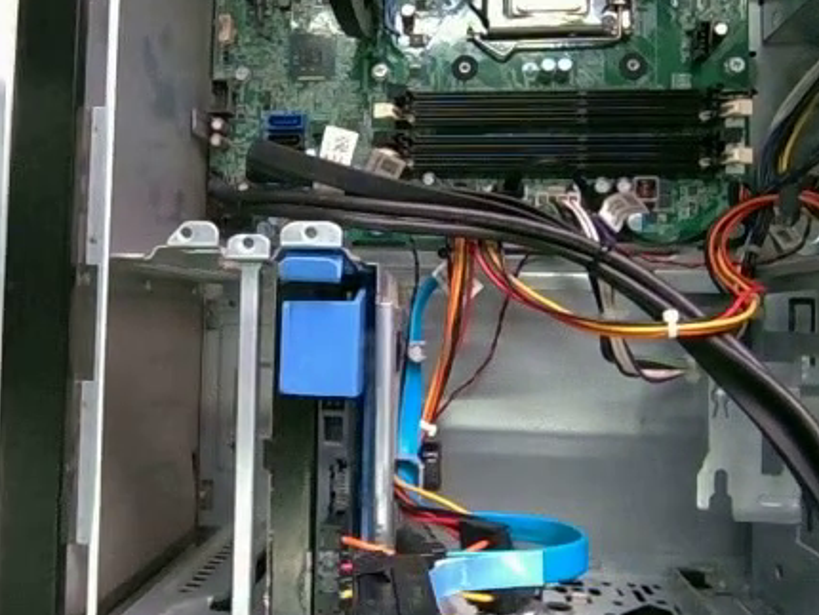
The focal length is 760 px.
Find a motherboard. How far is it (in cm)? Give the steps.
Location: (499, 6)
Edge pixels: (216, 31), (749, 31)
Size in the image = 749 - 216 = 533 px
Actual size: about 24.2 cm
Distance = focal length * actual size / size in the image = 760 * 24.2 / 533 = 34.5 cm
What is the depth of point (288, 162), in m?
0.286
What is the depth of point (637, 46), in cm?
33.6
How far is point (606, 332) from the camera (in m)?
0.257
